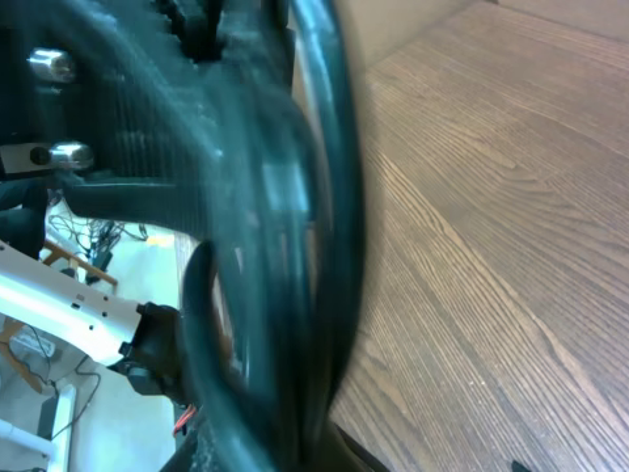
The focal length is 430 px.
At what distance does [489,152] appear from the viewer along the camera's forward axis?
0.64 metres

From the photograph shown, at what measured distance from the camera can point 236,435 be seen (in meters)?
0.06

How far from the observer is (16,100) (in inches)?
4.21

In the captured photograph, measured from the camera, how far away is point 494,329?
0.47 meters

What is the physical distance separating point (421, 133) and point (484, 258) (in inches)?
11.22

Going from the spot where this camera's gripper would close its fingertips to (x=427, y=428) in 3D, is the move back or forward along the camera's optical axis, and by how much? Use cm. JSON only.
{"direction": "forward", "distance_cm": 33.9}

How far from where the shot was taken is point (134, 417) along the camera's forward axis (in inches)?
60.64

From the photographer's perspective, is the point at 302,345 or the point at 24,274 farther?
the point at 24,274

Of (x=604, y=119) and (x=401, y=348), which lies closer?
(x=401, y=348)

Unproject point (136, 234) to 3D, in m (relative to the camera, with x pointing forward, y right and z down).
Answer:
(2.385, -1.030, -0.011)

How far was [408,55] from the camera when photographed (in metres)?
0.92

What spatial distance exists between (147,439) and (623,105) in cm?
158.9

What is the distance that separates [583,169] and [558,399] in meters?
0.30

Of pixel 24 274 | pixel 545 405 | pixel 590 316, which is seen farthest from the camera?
pixel 590 316

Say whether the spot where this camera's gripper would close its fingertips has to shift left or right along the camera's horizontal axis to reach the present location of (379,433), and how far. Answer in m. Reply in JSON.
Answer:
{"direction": "right", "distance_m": 0.075}

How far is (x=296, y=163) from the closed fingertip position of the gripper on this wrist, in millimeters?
55

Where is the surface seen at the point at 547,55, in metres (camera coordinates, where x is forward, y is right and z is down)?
(0.730, 0.383, -0.298)

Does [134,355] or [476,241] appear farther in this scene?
[476,241]

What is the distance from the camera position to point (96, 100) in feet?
0.31

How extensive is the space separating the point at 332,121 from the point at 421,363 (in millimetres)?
457

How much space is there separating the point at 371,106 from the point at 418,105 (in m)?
0.09

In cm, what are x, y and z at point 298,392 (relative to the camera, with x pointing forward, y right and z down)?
(6.6, -0.3, 2.4)

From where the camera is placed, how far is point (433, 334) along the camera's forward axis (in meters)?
0.49

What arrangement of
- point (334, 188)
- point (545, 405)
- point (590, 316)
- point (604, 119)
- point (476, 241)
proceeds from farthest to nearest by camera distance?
1. point (604, 119)
2. point (476, 241)
3. point (590, 316)
4. point (545, 405)
5. point (334, 188)

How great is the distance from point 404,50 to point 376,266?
57.6cm

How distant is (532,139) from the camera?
0.62m

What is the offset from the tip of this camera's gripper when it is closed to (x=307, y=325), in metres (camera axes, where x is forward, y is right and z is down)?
(-0.027, 0.007, -0.020)
